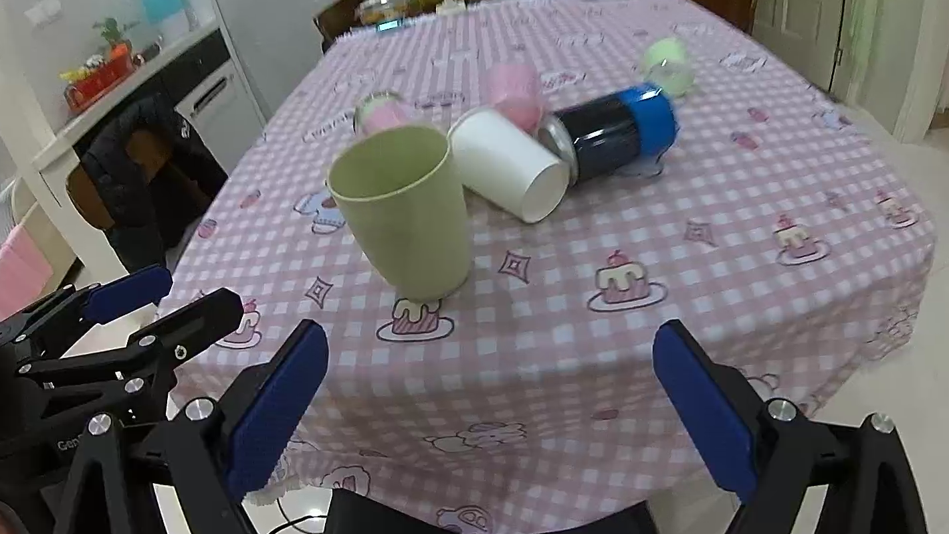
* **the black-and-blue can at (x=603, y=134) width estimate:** 6.0 cm
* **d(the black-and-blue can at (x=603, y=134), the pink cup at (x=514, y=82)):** 13.4 cm
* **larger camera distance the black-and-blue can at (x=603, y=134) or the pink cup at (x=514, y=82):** the pink cup
